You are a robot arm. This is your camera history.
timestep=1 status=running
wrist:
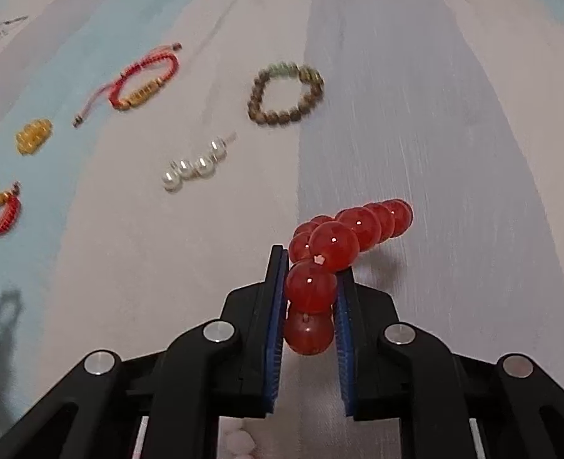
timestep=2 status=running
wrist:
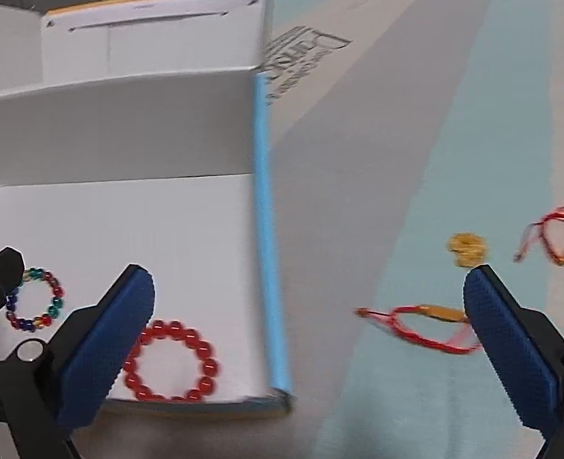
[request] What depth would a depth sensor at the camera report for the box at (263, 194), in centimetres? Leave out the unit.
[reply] 21.0
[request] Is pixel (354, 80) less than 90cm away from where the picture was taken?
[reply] Yes.
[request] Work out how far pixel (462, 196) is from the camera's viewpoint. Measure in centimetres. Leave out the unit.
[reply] 34.9
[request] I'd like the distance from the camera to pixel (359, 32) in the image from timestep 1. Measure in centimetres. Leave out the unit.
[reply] 30.3
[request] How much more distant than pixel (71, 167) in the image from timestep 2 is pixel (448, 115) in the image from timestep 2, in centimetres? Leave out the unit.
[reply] 8.2
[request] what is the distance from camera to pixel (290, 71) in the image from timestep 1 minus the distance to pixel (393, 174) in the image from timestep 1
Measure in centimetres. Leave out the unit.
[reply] 5.3
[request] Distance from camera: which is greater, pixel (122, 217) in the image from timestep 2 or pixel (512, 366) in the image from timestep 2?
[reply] pixel (122, 217) in the image from timestep 2
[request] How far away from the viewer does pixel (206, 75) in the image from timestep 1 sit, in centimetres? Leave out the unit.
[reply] 28.7
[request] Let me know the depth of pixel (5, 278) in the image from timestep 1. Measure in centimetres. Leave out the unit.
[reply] 20.9
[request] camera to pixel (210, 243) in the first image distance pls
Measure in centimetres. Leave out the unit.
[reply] 20.9
